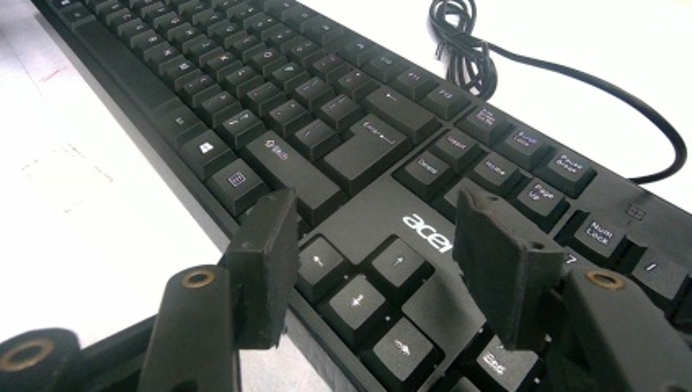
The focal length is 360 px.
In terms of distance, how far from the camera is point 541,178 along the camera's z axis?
14.0cm

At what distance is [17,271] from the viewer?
13.7 cm

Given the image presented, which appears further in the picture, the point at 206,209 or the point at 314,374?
the point at 206,209

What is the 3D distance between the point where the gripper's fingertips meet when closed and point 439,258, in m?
0.029

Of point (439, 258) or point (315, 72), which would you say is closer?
point (439, 258)

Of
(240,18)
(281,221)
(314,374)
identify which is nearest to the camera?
(281,221)

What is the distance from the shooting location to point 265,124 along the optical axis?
164 millimetres

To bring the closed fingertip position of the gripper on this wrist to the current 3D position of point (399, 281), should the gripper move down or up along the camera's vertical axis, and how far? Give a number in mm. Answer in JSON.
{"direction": "down", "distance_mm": 21}

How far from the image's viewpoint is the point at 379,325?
0.356 ft

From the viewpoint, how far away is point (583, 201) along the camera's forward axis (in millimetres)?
132

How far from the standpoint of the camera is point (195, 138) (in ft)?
0.512

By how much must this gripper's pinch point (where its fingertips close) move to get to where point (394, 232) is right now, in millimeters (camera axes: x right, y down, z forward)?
(9, 7, 15)

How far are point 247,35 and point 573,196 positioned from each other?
0.184 metres

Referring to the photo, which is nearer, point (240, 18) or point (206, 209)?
point (206, 209)

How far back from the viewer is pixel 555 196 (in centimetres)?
12.9

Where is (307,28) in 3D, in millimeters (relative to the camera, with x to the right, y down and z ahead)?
(-22, -98, 207)

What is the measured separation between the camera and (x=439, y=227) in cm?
12.8

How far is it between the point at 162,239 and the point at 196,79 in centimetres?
8.3

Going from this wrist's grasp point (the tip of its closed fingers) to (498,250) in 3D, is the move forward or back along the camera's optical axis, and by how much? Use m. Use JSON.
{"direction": "back", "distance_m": 0.037}

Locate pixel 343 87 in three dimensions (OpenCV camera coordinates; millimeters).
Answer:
(-1, -52, 170)

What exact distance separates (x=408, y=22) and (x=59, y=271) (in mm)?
248

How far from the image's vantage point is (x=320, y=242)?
0.123m

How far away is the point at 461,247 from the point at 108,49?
0.220 m

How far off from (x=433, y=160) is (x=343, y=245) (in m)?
0.050

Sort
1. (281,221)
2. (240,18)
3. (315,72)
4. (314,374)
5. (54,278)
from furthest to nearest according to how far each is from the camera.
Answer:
(240,18), (315,72), (54,278), (314,374), (281,221)

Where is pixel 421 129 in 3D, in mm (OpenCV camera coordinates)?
(33, -28, 153)
